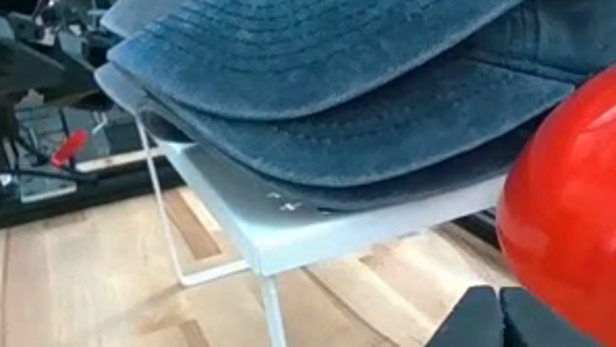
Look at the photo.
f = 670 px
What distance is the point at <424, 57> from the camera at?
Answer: 22.2 cm
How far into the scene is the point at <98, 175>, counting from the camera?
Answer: 82.3 cm
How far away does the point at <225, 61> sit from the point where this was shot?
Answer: 22.5 cm
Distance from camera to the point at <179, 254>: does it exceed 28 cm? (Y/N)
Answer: Y
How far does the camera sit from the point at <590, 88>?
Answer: 20.7 cm
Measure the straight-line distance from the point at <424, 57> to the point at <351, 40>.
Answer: 2.4 cm
